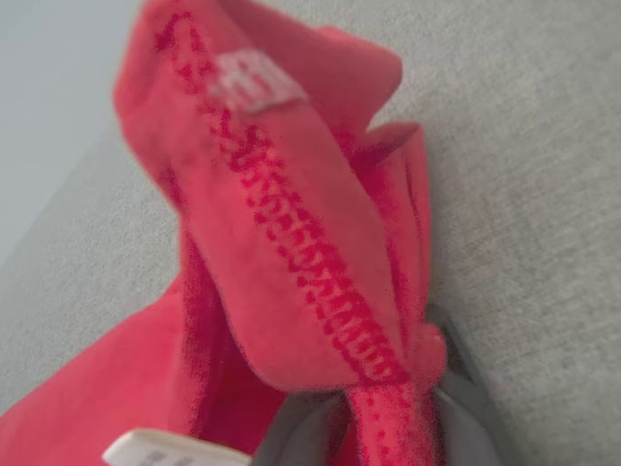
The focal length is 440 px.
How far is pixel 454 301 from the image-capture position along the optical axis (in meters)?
0.084

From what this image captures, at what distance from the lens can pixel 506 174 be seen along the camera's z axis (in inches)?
3.37

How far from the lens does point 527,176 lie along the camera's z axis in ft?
0.269

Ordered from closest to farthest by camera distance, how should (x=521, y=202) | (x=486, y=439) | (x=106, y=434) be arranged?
(x=486, y=439) < (x=521, y=202) < (x=106, y=434)

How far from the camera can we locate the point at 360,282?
64mm

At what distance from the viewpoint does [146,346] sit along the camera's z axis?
0.465 ft

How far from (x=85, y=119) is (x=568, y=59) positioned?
2.773ft

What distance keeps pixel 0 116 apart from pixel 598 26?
92.2 cm

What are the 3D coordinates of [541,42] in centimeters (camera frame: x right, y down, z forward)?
(5.1, -4.3, 9.2)

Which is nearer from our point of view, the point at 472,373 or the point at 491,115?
the point at 472,373

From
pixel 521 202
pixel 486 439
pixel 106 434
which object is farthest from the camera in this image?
pixel 106 434

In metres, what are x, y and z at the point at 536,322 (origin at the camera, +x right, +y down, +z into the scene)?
(0.038, 0.015, 0.071)

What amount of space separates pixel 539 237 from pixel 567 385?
0.026 m

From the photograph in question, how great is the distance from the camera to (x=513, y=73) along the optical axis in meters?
0.095

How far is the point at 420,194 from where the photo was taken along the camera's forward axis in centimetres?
9.4

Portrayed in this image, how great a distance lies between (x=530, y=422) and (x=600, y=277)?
2.6 cm

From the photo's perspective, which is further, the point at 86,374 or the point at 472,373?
the point at 86,374

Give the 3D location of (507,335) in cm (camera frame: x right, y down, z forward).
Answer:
(3.5, 1.8, 7.4)

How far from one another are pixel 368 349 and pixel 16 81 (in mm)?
853

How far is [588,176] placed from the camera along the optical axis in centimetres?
7.3

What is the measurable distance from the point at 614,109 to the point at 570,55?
0.73 inches

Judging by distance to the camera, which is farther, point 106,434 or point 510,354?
point 106,434

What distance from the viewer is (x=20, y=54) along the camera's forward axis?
705 mm
